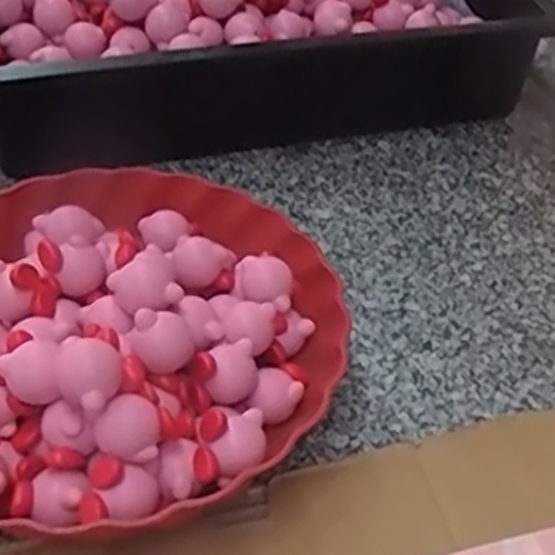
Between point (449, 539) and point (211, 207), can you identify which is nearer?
point (449, 539)

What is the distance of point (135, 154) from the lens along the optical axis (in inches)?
23.01

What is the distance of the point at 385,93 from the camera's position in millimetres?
618

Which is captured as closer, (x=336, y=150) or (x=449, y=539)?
(x=449, y=539)

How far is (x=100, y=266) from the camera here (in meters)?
0.441

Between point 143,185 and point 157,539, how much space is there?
0.222m

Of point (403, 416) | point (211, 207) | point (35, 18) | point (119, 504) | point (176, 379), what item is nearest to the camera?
point (119, 504)

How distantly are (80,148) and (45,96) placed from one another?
5.7 centimetres

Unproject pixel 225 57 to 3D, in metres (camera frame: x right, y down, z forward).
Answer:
(-0.034, -0.143, 0.537)

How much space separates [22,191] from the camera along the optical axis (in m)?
0.488

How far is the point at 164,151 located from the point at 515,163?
0.869ft

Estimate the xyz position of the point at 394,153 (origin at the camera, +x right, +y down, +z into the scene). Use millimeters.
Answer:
(89, -95, 625)

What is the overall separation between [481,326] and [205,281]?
171 millimetres

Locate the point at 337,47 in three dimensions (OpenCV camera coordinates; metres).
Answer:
(0.042, -0.158, 0.564)

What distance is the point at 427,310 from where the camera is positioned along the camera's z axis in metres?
0.509

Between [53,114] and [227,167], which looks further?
[227,167]

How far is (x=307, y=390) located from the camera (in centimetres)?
43.2

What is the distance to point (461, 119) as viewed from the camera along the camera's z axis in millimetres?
658

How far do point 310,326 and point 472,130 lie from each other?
28.1 centimetres

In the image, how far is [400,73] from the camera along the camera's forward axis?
607mm

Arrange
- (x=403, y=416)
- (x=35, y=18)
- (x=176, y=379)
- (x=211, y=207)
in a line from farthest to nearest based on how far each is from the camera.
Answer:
(x=35, y=18) → (x=211, y=207) → (x=403, y=416) → (x=176, y=379)

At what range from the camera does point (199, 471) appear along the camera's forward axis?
36.9 centimetres

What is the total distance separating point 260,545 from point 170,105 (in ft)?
0.996
